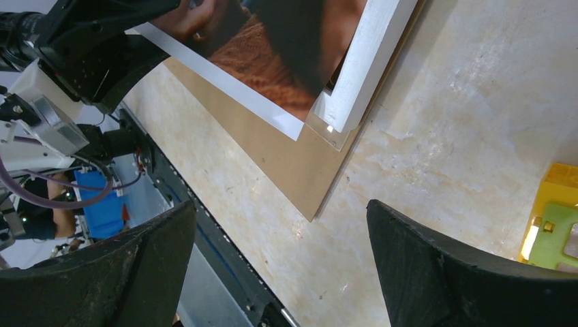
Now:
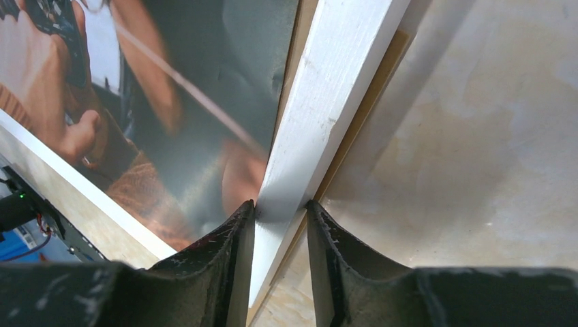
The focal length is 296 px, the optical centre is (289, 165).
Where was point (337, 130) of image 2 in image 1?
out of view
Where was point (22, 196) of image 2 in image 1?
[129, 130]
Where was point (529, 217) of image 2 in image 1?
out of view
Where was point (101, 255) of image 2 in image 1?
[183, 181]
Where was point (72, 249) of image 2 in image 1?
[157, 181]
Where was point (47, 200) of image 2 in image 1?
[148, 134]
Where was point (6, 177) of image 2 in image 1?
[120, 117]
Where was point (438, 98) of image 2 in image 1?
out of view
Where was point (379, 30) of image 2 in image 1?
out of view
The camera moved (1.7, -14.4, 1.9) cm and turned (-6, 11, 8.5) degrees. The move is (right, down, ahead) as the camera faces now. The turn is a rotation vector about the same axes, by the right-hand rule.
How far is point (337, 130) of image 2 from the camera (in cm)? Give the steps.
Match in image 1: out of view, so can't triangulate
Depth by eye ≈ 11.9 cm
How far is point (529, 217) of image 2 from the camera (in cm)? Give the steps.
Match in image 1: out of view, so can't triangulate
Depth by eye ≈ 10.3 cm
